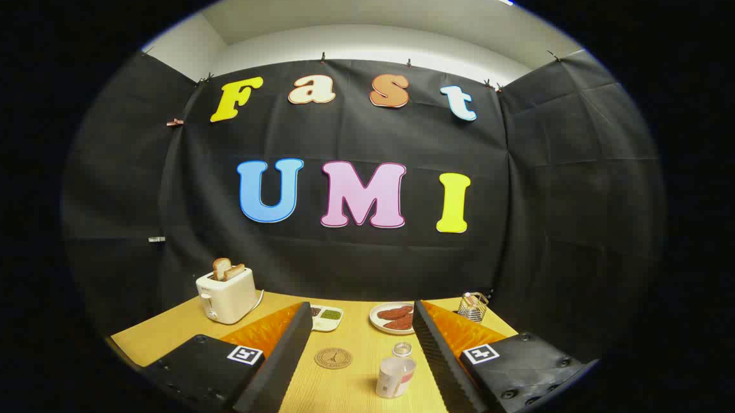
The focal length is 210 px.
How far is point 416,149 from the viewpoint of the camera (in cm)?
89.9

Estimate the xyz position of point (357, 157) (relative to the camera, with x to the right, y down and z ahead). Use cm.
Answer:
(-4.3, -24.1, 87.4)

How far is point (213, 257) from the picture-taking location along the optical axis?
0.792 m

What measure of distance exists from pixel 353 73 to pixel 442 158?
0.707 m

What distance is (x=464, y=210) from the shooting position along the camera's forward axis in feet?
2.944

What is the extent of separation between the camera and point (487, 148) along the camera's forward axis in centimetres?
93.4

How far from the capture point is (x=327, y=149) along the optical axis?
867mm

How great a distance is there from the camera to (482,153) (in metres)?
0.928

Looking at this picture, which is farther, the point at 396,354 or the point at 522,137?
the point at 522,137

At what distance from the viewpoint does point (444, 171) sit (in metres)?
0.901

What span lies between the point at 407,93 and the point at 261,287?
1.300 metres

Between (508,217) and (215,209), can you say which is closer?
(215,209)

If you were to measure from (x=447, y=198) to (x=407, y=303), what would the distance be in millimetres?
542

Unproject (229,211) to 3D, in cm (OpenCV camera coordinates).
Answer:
(-63.5, 1.9, 81.6)

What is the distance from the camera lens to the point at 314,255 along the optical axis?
0.836 metres

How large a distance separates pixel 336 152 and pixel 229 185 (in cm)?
53.4

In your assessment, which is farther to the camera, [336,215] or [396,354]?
[336,215]

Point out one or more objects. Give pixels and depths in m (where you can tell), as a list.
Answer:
- small white dish (327,316): 0.574 m
- translucent plastic cup (395,377)
- wire holder (473,306)
- round brown coaster (332,358): 0.363 m
- white toaster (227,295): 0.444 m
- small clear bottle (402,350)
